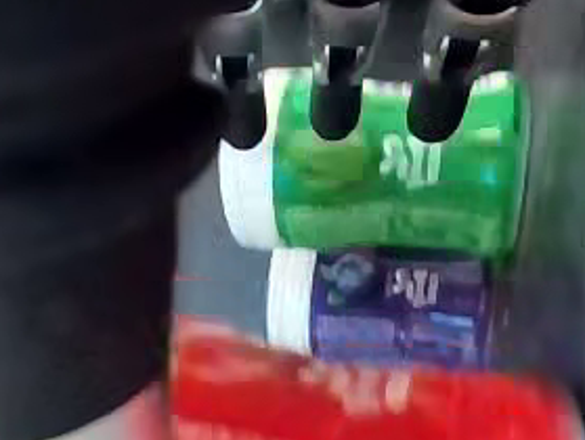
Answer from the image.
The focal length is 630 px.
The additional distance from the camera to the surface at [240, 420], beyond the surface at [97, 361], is 3.0 cm.
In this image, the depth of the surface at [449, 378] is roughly 10.0 cm.
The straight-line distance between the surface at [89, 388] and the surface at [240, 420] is 3.4 cm.
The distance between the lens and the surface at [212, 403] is 9.2 cm.
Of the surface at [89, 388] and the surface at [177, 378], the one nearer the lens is the surface at [89, 388].
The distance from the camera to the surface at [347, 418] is 9.1 cm.
